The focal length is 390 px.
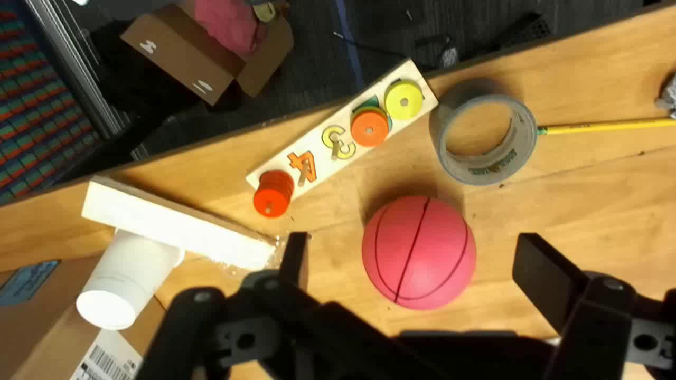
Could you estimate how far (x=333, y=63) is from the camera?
1233 mm

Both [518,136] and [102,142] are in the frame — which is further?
[102,142]

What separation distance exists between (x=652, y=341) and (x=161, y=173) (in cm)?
44.7

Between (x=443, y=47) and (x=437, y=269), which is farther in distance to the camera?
(x=443, y=47)

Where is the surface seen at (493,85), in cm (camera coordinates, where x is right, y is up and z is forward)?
(14.3, 10.0, 36.0)

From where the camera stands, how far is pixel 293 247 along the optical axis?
5.49 inches

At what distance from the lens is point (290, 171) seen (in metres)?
0.423

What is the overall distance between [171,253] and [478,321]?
1.426ft

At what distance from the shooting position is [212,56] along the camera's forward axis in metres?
0.944

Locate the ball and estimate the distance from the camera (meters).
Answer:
[419,254], 0.363 meters

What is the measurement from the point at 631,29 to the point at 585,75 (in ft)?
0.161

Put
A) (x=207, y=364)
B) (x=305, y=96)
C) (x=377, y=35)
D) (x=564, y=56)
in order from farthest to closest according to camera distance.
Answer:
(x=305, y=96)
(x=377, y=35)
(x=564, y=56)
(x=207, y=364)

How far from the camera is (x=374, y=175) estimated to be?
0.437m

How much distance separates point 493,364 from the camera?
0.087 m

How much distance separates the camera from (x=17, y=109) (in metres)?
0.843

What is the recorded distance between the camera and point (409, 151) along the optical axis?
0.419m

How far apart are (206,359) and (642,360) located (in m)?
0.122

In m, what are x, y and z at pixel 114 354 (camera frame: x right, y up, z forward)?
(-0.264, -0.190, 0.454)
